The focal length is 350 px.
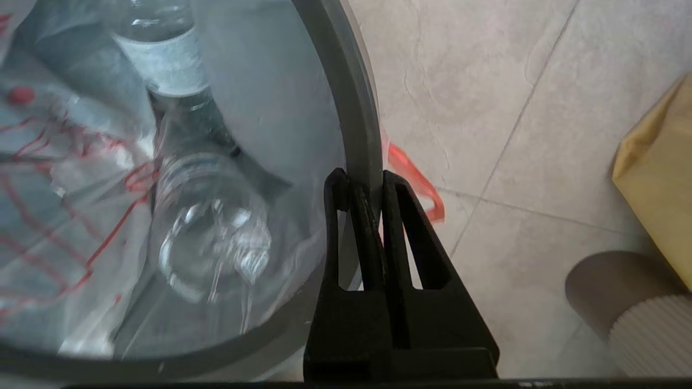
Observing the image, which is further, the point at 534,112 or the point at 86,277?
the point at 534,112

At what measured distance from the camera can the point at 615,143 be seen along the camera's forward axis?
1.517 ft

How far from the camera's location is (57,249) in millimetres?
197

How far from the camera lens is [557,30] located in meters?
0.386

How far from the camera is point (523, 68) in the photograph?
1.320 ft

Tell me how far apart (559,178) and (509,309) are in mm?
243

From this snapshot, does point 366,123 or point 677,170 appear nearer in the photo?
point 366,123

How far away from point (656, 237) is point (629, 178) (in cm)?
8.3

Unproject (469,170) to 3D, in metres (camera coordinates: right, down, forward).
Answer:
(0.164, -0.033, 0.459)

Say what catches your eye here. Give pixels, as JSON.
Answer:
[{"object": "thin grey hoop", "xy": [353, 123]}]

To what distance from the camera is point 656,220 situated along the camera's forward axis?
434 millimetres

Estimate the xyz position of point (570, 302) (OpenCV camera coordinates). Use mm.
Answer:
(379, 179, 580)

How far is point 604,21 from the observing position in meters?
0.386

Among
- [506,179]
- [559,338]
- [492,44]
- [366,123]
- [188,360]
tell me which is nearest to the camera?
[366,123]

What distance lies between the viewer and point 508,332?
0.610 metres

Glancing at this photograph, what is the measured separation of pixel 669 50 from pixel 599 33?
99 mm

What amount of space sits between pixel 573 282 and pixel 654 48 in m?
0.350

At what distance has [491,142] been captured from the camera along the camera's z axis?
0.444 metres
